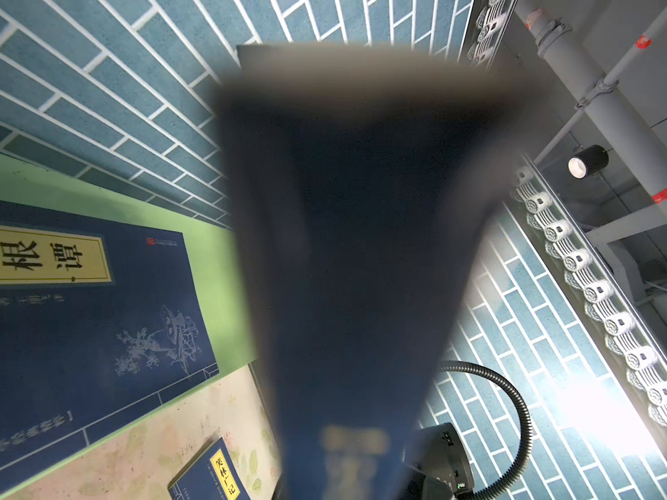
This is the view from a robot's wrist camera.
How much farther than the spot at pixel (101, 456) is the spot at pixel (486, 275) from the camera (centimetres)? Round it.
36 cm
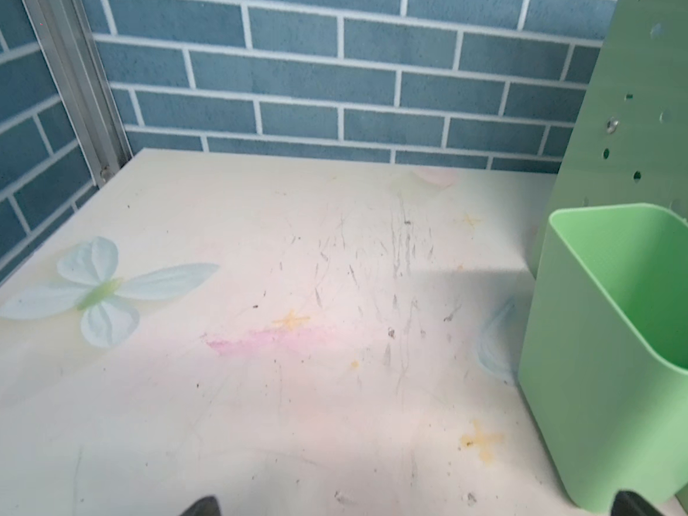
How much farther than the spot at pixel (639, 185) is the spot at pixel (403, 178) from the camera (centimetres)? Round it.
24 cm
